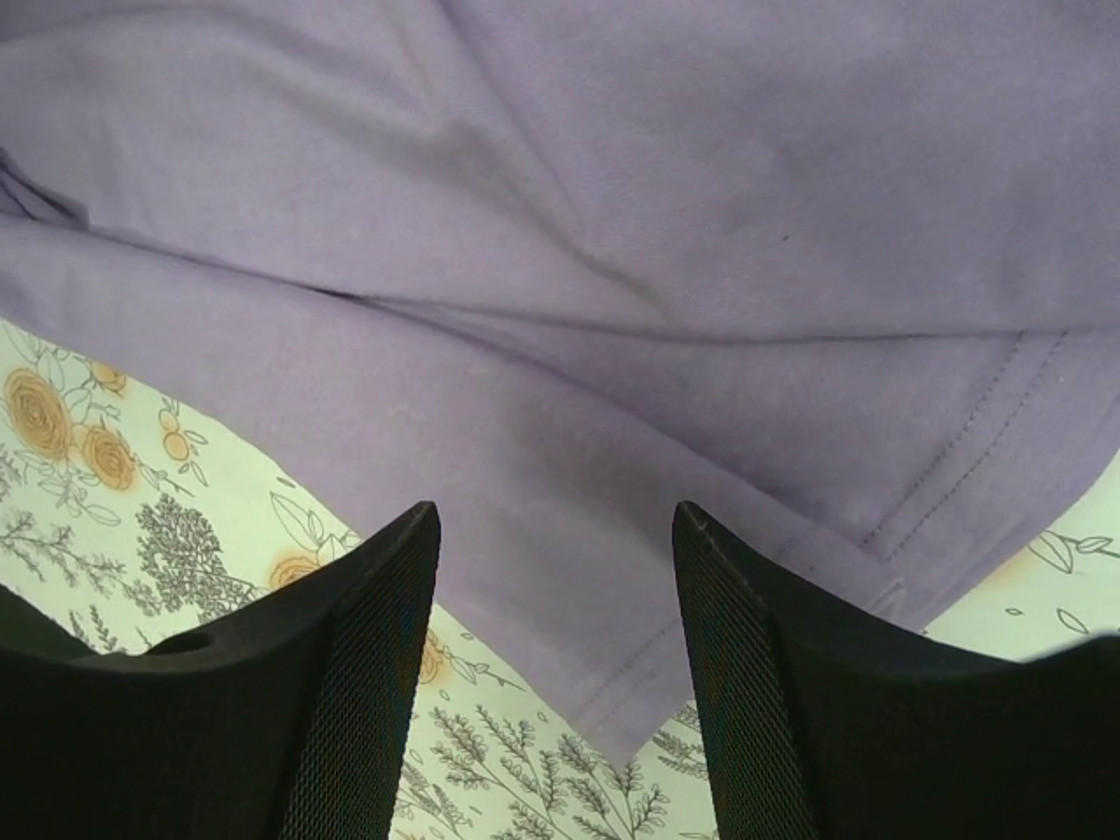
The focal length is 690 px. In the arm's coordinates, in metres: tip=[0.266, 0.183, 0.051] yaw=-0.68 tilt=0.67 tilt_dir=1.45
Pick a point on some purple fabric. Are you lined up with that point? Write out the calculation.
Purple fabric: pixel (557, 270)
Going straight down, the gripper lands at: (612, 458)
Gap right in the image ≈ -0.016 m
Gap up in the image ≈ 0.048 m
Image right, in the arm's axes = (cos(yaw), sin(yaw)) = (cos(-0.68), sin(-0.68)) = (0.778, -0.629)
Image up, in the arm's axes = (-sin(yaw), cos(yaw)) = (0.629, 0.778)
Move = gap right · image right + gap up · image up = -0.016 · (0.778, -0.629) + 0.048 · (0.629, 0.778) = (0.018, 0.047) m
Target = tip + move = (0.266, 0.183) + (0.018, 0.047) = (0.284, 0.230) m
Distance to move = √(0.018² + 0.047²) = 0.050 m
Lined up (within 0.02 m)? 0.050 ≥ 0.02, so no
